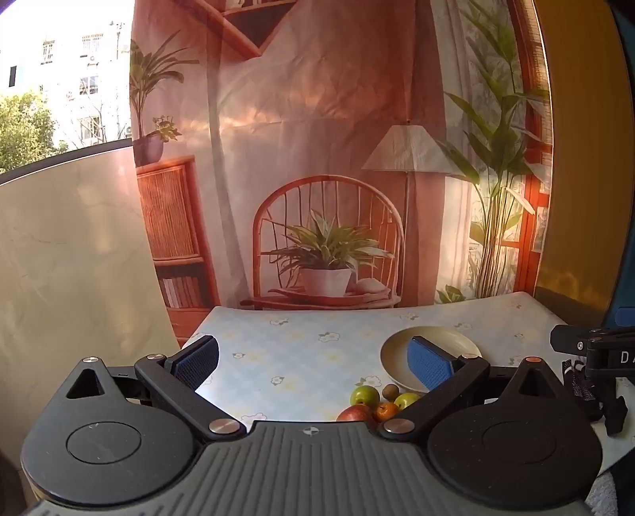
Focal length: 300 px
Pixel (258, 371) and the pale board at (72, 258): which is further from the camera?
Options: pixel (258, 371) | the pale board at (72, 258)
the pale board at (72, 258)

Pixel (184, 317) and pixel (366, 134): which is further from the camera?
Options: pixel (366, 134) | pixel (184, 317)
pixel (184, 317)

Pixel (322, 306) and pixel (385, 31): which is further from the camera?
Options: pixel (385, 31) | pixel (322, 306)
pixel (322, 306)

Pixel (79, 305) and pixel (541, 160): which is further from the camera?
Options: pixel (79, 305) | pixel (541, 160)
pixel (79, 305)

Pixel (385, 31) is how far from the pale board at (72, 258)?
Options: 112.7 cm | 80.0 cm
112.7 cm

